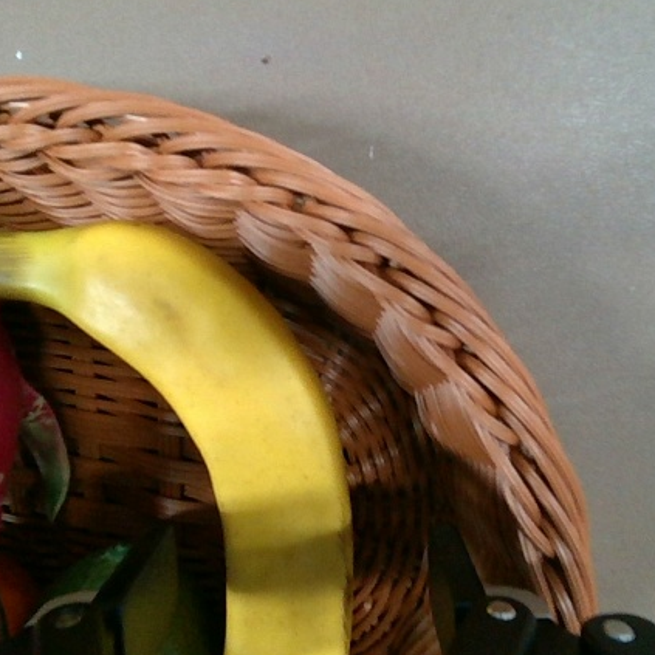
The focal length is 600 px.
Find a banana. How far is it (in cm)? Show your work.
Pixel: (251, 425)
Edge pixels: (65, 229), (348, 653)
Size in pixels = sqrt((348 - 65)^2 + (653 - 229)^2) = 510 px
True size ≈ 13.5 cm
Distance from the camera = focal length * true size / size in pixels = 600 * 13.5 / 510 = 15.9 cm
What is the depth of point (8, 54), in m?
0.195
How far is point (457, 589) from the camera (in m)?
0.122
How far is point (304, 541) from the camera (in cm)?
15.4
